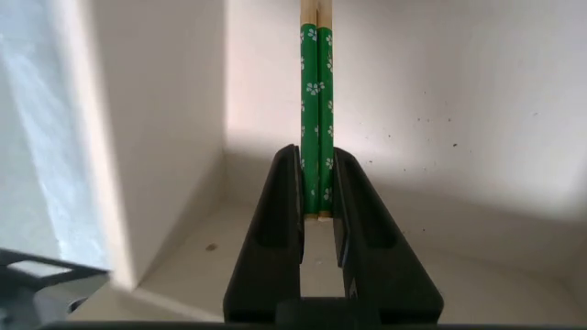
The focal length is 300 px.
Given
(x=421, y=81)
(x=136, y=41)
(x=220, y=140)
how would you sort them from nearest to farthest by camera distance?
(x=136, y=41) < (x=421, y=81) < (x=220, y=140)

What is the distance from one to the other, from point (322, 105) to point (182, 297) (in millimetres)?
165

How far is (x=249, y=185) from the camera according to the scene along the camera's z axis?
12.21 inches

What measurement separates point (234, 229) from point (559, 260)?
277mm

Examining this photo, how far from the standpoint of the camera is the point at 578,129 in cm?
21.5

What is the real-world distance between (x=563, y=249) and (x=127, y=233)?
334 mm

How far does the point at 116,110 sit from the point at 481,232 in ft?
0.964

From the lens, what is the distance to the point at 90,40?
14.0 centimetres

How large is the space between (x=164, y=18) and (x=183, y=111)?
0.212ft

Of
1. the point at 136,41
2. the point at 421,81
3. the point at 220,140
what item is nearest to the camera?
the point at 136,41

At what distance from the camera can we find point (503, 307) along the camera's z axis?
0.716 ft

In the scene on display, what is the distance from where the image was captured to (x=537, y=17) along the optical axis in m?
0.197

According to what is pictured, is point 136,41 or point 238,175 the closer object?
point 136,41

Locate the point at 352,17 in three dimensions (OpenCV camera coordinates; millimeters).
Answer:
(46, -110, 225)

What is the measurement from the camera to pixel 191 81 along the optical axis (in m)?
0.226

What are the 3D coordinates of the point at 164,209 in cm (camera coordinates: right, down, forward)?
(-9.6, 3.5, 22.5)

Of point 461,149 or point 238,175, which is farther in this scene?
point 238,175

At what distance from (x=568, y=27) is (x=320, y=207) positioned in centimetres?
21.7

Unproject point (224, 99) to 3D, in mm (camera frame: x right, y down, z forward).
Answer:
(-64, -60, 280)

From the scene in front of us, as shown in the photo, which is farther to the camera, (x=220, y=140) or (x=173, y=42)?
(x=220, y=140)

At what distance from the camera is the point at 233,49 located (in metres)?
0.260

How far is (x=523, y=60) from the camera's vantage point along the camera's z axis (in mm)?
207

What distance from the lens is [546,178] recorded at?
0.233 metres
